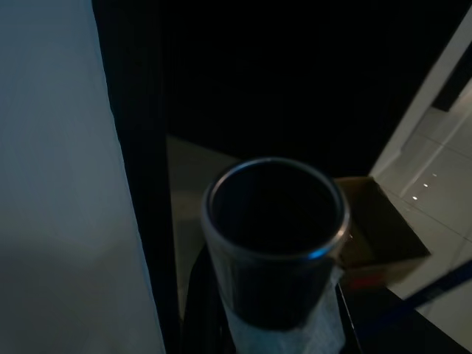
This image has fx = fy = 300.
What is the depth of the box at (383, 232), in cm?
85.9
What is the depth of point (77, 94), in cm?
16.2
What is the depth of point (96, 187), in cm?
21.2
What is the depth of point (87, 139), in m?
0.183
